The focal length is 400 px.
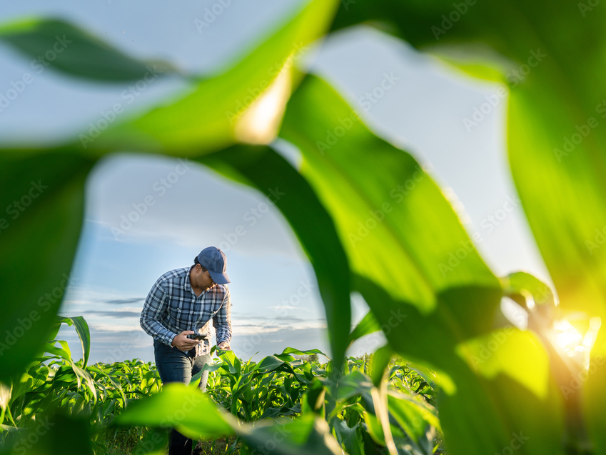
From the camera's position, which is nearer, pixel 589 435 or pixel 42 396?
pixel 589 435

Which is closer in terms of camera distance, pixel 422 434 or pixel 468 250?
pixel 468 250

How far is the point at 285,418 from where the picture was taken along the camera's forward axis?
0.33m

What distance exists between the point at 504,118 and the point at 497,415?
0.67 feet

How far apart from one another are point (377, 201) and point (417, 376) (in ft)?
8.39

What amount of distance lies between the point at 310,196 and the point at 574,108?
6.6 inches

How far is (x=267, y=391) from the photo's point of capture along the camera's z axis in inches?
92.8

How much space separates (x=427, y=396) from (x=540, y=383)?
2083mm

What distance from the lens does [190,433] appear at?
30 centimetres

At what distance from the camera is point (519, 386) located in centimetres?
27

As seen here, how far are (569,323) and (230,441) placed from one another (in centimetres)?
352

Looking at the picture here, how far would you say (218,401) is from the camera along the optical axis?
2608 millimetres

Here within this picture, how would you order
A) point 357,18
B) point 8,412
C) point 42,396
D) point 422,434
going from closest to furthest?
1. point 357,18
2. point 422,434
3. point 8,412
4. point 42,396

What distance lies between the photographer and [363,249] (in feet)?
0.94

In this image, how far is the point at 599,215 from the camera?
249mm

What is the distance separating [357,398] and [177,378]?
190cm

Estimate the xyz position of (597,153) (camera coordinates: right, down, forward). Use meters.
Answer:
(0.18, -0.05, 0.25)

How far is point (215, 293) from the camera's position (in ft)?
9.03

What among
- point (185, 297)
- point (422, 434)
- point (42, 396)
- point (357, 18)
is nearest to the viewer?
point (357, 18)

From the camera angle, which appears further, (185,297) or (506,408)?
(185,297)

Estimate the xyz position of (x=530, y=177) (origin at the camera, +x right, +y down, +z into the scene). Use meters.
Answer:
(0.15, -0.03, 0.26)

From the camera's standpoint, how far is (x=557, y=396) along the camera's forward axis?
27 centimetres

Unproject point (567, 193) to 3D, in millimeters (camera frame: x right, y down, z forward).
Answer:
(169, -22, 254)
